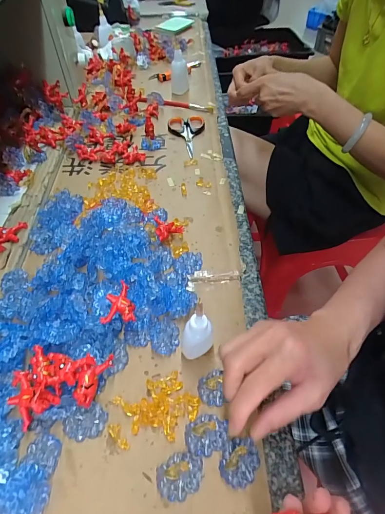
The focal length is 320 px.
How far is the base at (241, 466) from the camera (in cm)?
26.8
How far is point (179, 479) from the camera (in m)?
0.26
